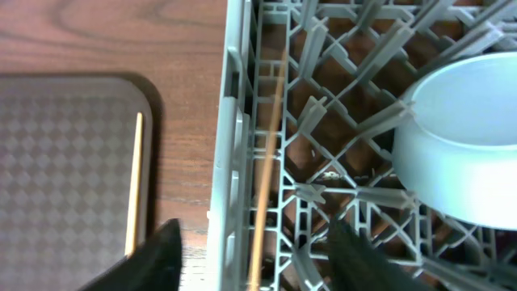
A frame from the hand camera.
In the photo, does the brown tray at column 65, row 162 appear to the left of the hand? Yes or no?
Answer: Yes.
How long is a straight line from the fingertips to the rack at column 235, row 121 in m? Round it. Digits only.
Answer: 0.08
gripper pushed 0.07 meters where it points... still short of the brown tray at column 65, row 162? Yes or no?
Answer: Yes.
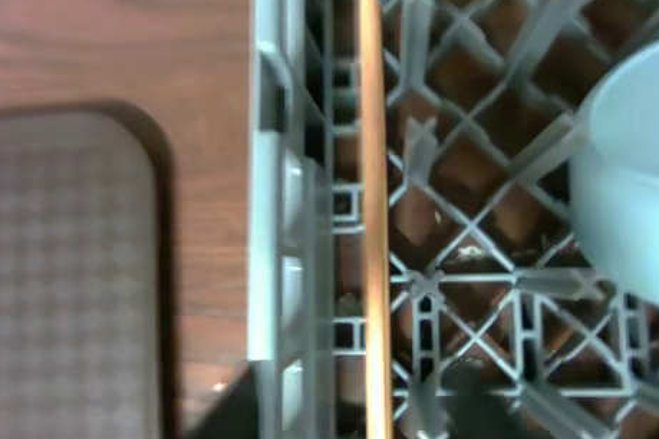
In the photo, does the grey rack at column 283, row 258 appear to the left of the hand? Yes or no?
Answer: Yes.
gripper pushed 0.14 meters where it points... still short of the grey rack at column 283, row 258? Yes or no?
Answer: No.
